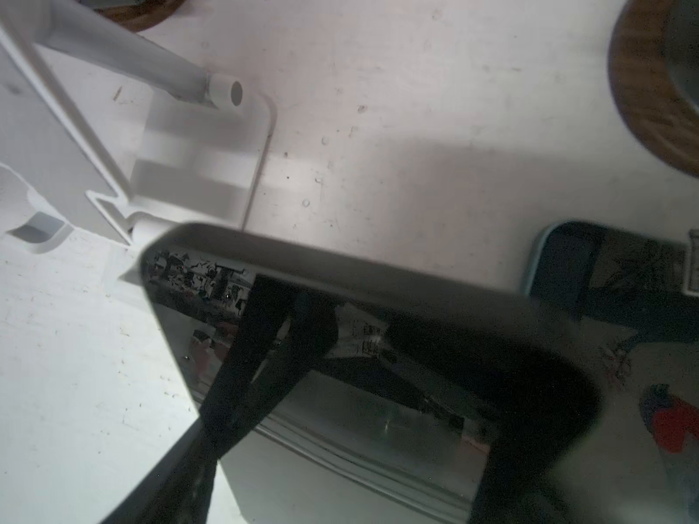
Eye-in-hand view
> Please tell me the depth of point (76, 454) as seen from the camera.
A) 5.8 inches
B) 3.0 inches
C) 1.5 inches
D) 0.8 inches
A)
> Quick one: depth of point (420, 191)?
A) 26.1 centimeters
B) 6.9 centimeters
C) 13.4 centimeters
C)
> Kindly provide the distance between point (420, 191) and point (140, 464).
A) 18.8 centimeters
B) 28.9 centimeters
A)
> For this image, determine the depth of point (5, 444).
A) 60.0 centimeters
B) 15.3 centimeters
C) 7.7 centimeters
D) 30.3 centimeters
B)
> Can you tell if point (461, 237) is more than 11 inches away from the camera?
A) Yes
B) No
B)
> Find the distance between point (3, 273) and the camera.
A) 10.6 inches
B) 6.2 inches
B)
